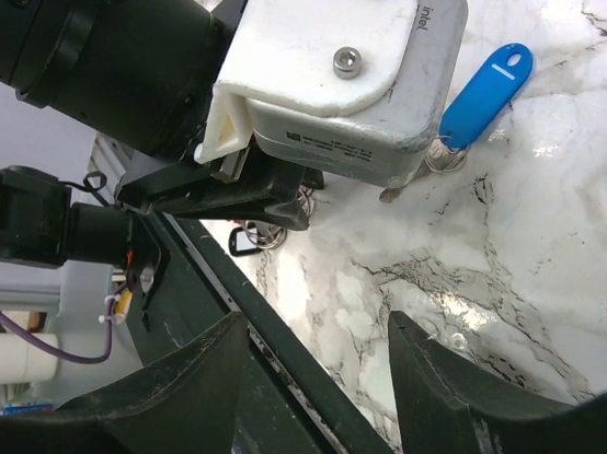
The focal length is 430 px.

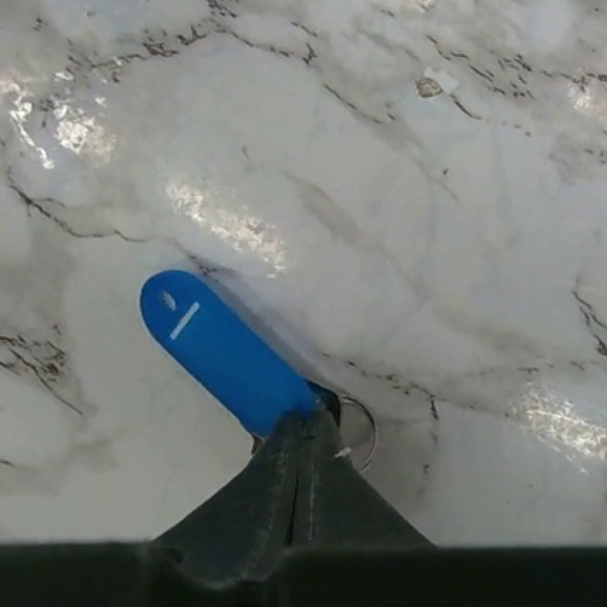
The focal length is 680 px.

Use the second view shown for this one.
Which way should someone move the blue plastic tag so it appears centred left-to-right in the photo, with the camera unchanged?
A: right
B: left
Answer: A
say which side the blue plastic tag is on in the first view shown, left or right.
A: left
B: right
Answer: B
